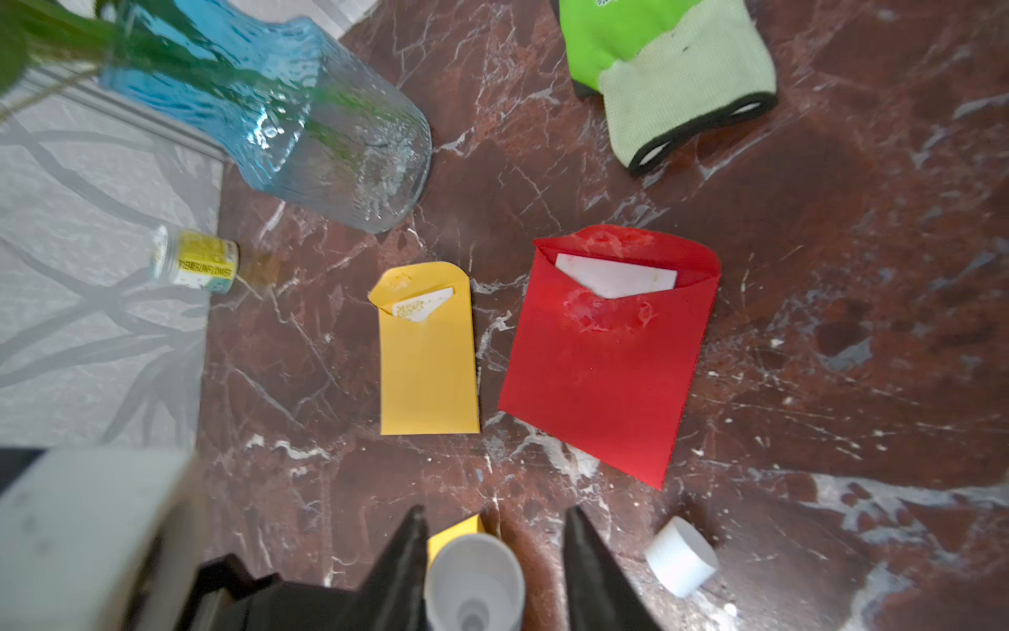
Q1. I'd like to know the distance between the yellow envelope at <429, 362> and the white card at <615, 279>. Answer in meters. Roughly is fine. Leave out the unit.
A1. 0.16

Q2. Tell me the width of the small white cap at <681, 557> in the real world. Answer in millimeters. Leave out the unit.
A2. 28

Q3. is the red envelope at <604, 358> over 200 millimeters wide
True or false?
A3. false

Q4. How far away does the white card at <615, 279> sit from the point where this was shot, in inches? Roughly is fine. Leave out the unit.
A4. 8

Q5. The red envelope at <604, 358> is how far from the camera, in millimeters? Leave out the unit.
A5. 210

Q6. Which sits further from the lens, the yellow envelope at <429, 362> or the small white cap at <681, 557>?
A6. yellow envelope

